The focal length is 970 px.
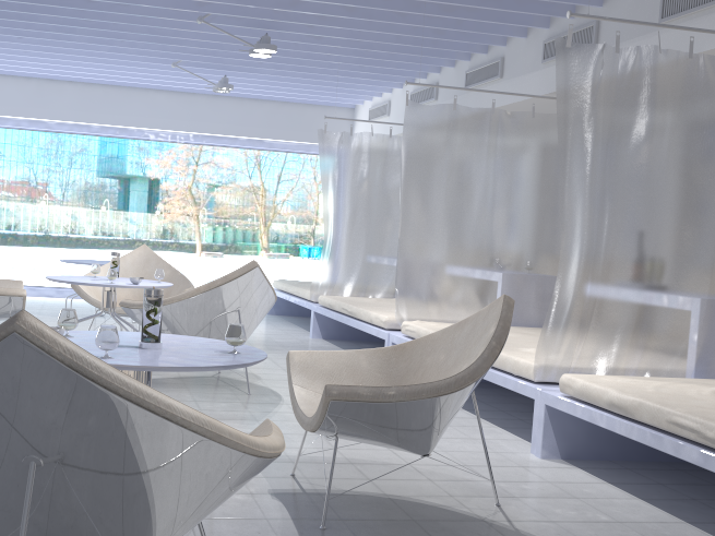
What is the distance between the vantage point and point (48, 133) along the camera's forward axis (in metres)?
12.3

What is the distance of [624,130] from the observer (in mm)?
4470

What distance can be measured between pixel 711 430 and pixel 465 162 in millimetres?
3622

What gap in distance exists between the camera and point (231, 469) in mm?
1904

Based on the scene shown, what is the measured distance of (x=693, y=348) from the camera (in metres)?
4.58

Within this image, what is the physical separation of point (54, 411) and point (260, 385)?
161 inches

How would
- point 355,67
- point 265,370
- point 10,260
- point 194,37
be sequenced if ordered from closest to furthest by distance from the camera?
point 265,370 → point 194,37 → point 355,67 → point 10,260

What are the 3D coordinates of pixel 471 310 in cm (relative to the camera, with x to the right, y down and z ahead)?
(77, 29, 670)

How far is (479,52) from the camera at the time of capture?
783 cm

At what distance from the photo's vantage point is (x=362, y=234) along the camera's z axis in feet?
28.7

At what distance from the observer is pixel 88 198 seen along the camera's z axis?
1247 centimetres

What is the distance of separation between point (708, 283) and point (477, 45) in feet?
12.4

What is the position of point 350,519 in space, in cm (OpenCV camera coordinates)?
(-2, 83, 318)

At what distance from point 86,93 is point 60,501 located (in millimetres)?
9537

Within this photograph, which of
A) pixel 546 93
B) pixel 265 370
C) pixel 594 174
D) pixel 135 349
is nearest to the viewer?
pixel 135 349

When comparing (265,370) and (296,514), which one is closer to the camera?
(296,514)

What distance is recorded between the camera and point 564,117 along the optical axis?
442cm

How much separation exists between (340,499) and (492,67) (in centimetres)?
502

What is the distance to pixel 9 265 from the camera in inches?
482

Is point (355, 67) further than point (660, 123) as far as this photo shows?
Yes

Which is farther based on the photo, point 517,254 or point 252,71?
point 252,71

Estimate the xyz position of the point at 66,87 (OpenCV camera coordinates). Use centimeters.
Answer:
(-326, -202, 1063)

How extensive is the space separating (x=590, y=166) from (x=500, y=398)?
2053 millimetres
